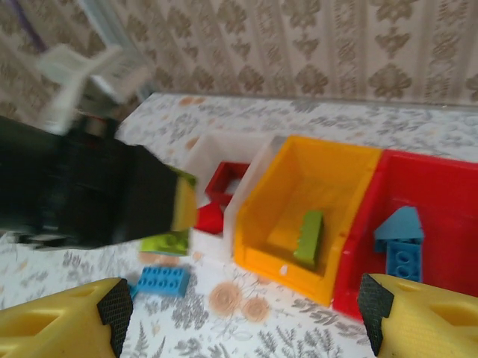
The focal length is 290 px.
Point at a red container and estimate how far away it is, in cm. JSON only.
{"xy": [437, 186], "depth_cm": 32.0}
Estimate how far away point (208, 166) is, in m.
0.46
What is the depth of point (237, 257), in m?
0.34
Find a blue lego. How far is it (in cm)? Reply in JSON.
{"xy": [161, 280], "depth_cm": 37.6}
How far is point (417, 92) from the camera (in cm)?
48.5
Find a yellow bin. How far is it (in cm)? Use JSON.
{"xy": [314, 174], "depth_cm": 41.3}
